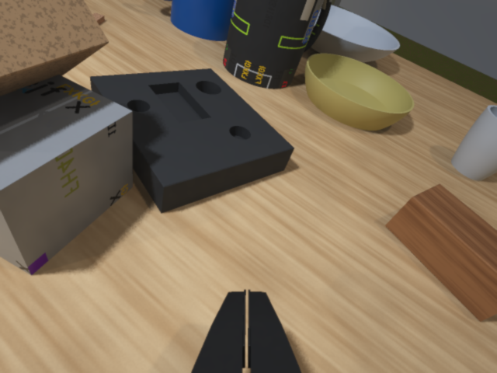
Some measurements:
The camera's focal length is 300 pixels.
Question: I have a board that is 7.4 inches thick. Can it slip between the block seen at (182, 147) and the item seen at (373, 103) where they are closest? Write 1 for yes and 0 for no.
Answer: 0

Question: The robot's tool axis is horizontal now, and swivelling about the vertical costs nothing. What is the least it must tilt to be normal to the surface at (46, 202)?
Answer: Roughly 0 deg

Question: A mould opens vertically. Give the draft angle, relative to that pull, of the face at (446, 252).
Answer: Roughly 0 deg

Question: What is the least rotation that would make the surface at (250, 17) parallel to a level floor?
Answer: Roughly 90 deg

